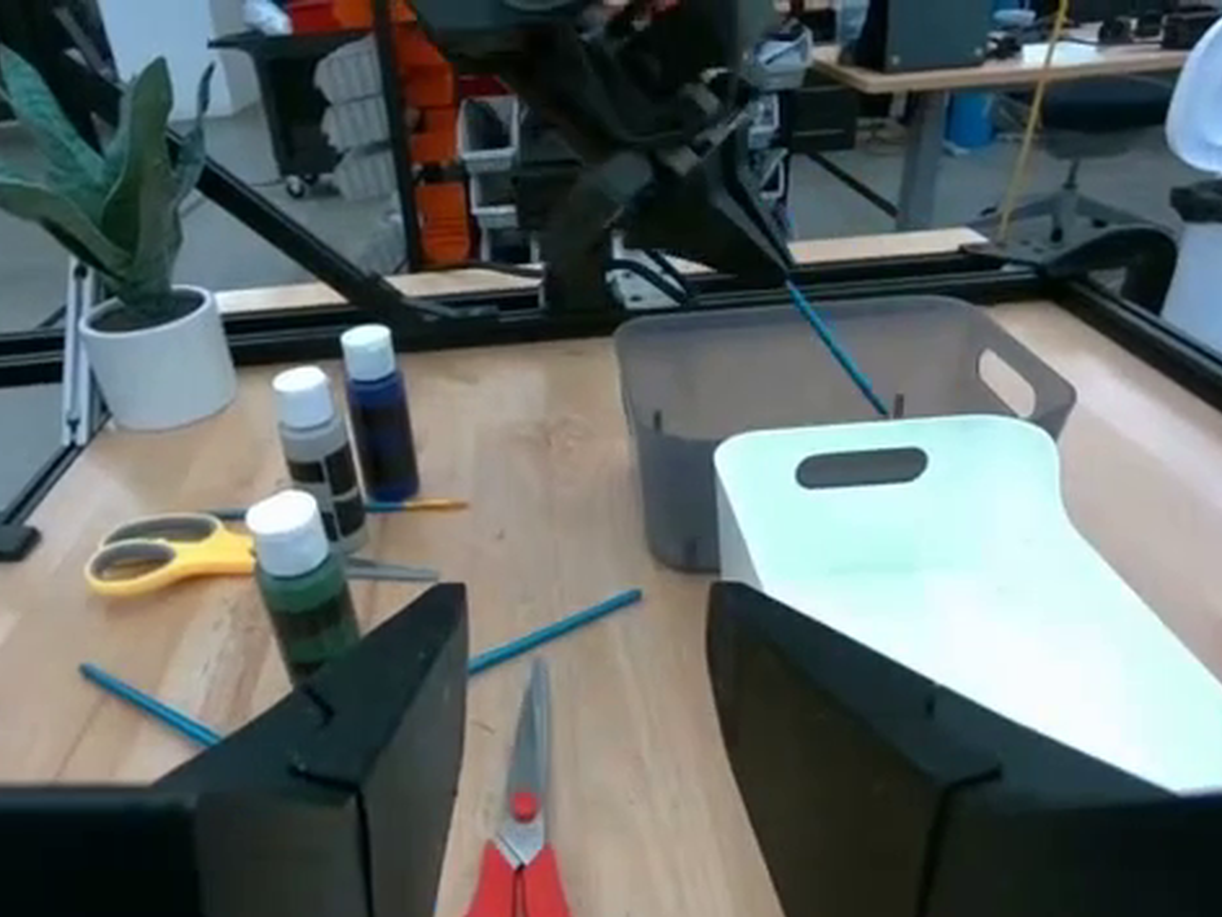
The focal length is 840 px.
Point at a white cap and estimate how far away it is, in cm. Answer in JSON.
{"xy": [283, 519], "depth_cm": 30.9}
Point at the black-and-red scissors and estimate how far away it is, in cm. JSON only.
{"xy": [513, 871], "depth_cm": 28.4}
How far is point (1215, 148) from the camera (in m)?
1.750
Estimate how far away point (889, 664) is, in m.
0.078
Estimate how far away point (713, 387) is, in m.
0.489
